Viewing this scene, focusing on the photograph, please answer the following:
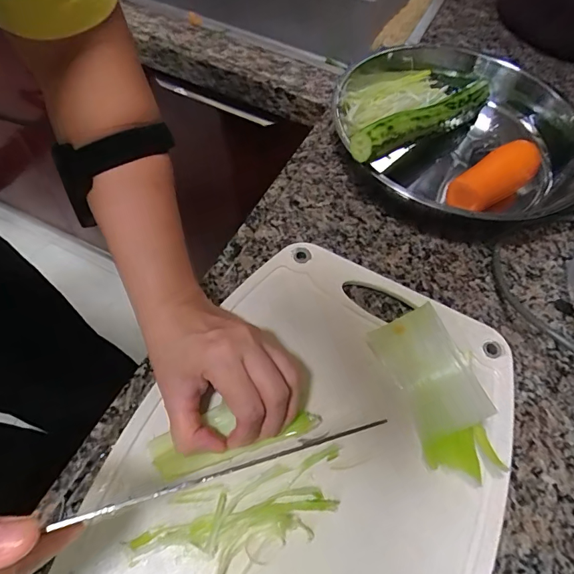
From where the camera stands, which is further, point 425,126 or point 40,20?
point 425,126

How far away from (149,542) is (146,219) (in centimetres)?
22.2

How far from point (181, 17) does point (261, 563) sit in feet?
2.254

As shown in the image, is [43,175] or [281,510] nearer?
[281,510]

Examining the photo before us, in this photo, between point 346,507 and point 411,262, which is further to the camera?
point 411,262

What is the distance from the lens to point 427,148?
1.693 feet

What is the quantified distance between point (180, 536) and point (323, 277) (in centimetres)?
23.2

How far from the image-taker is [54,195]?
139.2 centimetres

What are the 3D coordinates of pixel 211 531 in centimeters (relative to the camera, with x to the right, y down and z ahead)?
(-4.9, 15.9, 27.8)

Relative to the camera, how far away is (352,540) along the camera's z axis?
0.927 feet

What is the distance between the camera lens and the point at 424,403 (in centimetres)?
32.5

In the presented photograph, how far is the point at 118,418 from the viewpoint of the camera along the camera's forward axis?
318 mm

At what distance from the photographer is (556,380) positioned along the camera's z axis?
362 millimetres

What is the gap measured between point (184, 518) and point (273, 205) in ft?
0.958

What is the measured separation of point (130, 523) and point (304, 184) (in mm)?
343

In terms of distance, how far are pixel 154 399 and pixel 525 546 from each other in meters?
0.282

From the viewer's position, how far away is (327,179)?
1.537ft

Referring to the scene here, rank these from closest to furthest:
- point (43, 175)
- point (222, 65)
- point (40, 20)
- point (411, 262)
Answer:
point (40, 20) < point (411, 262) < point (222, 65) < point (43, 175)

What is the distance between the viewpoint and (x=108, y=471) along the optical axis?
0.972 feet

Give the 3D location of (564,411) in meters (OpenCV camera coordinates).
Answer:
(0.226, 0.102, 0.348)

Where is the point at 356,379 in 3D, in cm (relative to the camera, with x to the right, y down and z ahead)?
(5.7, 7.5, 34.7)

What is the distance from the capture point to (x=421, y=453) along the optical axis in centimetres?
31.2

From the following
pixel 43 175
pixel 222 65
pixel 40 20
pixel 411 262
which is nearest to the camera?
pixel 40 20
